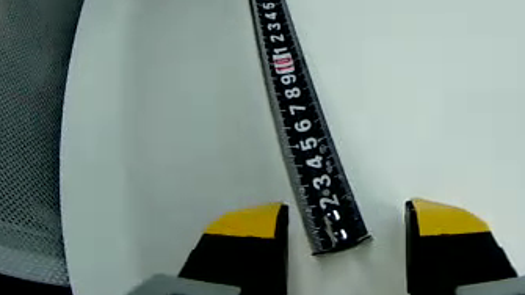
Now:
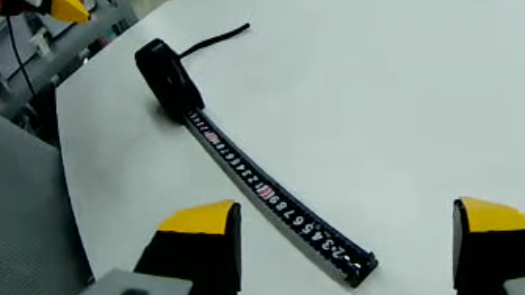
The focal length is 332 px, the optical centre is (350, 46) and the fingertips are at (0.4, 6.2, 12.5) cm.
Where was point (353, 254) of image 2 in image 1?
[346, 214]
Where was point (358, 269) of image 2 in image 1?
[339, 238]
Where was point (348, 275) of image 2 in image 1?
[325, 240]
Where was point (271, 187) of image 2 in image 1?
[294, 60]
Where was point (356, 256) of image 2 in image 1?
[348, 220]
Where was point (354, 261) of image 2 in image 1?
[342, 225]
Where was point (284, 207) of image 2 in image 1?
[295, 97]
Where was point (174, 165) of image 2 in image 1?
out of view
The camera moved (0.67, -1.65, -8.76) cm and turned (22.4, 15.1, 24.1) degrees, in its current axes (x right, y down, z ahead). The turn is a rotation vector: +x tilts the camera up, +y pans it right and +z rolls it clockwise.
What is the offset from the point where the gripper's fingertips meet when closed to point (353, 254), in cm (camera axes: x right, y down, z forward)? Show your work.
Match in image 1: (346, 214)
Lens distortion: too large to triangulate
Depth ≈ 17.9 cm
Right of the camera ≈ 0.2 cm
Down from the camera ≈ 13.0 cm
From the fingertips = (right, down, depth) − fingertips = (0.2, 13.0, 17.9) − (0.4, 6.2, 12.5) = (-0.2, 6.8, 5.4) cm
Would closing now pinch that exact spot? no
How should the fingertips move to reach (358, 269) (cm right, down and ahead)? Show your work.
Match in image 1: (339, 238)
Lens distortion: too large to triangulate
Depth ≈ 17.1 cm
Right of the camera ≈ 0.5 cm
Down from the camera ≈ 13.6 cm
From the fingertips = (right, down, depth) − fingertips = (0.5, 13.6, 17.1) − (0.4, 6.2, 12.5) = (0.1, 7.4, 4.6) cm
Would closing now pinch that exact spot? no
